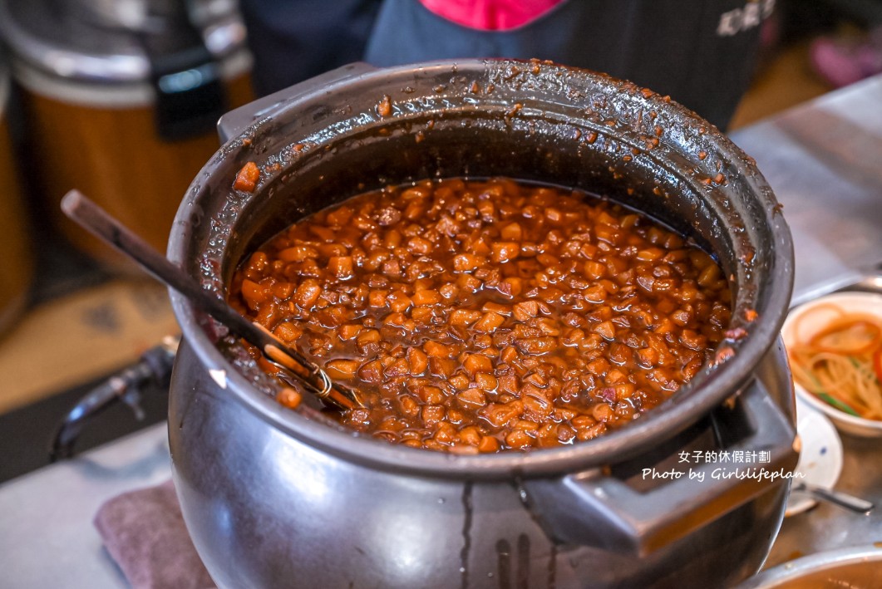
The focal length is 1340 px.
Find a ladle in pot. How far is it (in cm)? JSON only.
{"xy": [206, 301], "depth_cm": 76.3}
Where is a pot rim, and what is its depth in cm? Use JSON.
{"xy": [503, 460], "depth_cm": 71.9}
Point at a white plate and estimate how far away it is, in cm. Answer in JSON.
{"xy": [814, 456], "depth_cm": 105.3}
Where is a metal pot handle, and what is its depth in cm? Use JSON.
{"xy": [675, 498], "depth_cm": 72.0}
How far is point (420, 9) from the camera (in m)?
1.300
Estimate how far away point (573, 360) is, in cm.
92.4
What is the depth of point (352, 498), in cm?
76.7
